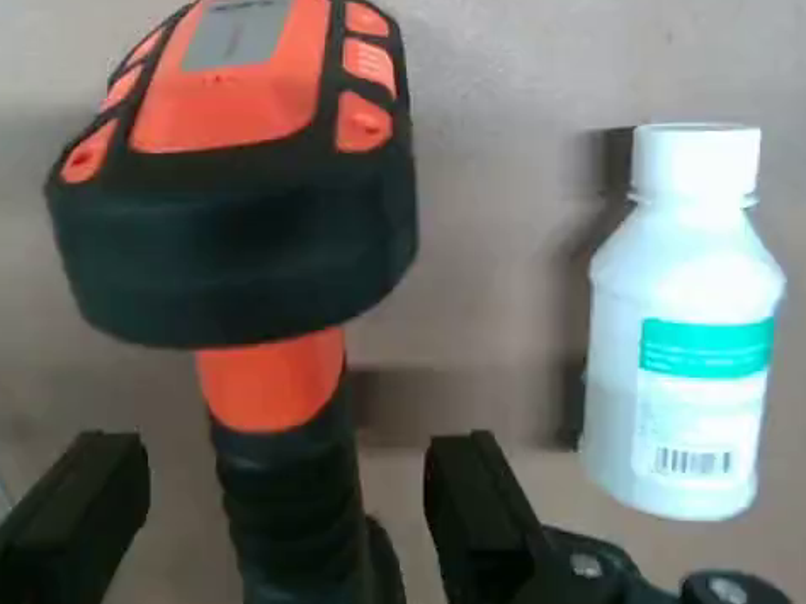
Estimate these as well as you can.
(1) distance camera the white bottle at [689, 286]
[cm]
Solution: about 15.8 cm
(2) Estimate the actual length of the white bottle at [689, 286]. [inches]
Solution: about 3.9 in
